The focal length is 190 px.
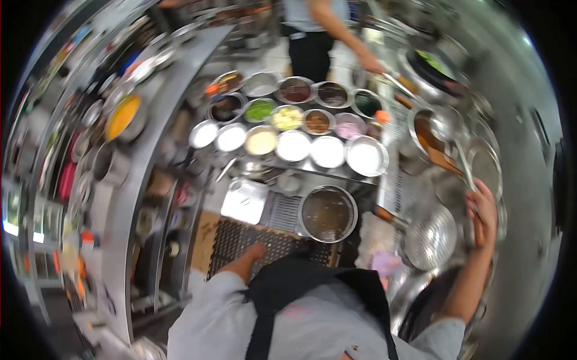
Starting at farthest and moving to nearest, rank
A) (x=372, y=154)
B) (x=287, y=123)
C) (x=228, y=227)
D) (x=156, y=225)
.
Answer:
1. (x=228, y=227)
2. (x=156, y=225)
3. (x=287, y=123)
4. (x=372, y=154)

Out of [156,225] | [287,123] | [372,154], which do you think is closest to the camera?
[372,154]

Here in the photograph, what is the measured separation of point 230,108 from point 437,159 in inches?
28.26

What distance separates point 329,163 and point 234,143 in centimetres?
34.7

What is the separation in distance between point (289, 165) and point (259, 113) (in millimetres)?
243

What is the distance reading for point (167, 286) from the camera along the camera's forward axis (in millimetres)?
1080

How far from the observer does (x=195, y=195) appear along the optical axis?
1125mm

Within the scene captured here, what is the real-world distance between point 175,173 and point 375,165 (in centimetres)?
96.5

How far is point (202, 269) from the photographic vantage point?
1.227 m

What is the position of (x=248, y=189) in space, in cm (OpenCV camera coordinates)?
(-21.4, 2.8, 108.2)

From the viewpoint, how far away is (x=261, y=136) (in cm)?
66.9

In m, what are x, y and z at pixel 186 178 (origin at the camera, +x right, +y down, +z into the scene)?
(-0.602, -0.037, 1.019)

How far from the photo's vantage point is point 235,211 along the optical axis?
103.0 centimetres

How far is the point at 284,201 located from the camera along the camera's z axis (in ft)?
4.530

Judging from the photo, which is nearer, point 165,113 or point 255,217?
point 165,113

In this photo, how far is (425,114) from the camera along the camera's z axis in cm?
49.1

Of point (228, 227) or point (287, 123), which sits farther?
point (228, 227)

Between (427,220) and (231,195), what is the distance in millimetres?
1021

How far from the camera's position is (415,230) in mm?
557

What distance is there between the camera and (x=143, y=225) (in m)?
0.795

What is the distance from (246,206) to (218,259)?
0.546m

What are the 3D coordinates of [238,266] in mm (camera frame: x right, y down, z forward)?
(-134, 237, 483)

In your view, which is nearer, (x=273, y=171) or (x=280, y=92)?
(x=280, y=92)
